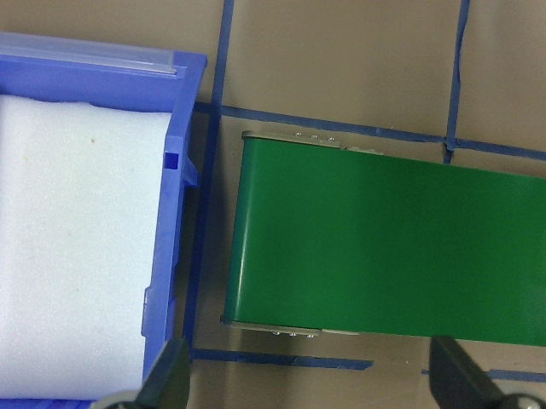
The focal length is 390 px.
The spot at (259,106) — depth? Reply in plain English.
Answer: Relative to the camera, the spot at (259,106) sits at a depth of 38.9 centimetres.
is the camera less than 55 centimetres away from the spot at (191,322)
Answer: yep
From the camera, how far is the spot at (243,332)? Reply in plain English.
Answer: The depth of the spot at (243,332) is 37.9 centimetres.
the depth at the spot at (317,325)? Reply in plain English.
Answer: In this image, the depth of the spot at (317,325) is roughly 31.7 centimetres.
Which object has the greater depth, the spot at (111,24) or the spot at (376,154)? Reply in plain English.
Answer: Looking at the spot at (111,24) and the spot at (376,154), the one further back is the spot at (111,24).
What's the camera's distance to the spot at (414,302)? Reply in plain English.
Answer: From the viewpoint of this photo, the spot at (414,302) is 32.6 centimetres away.
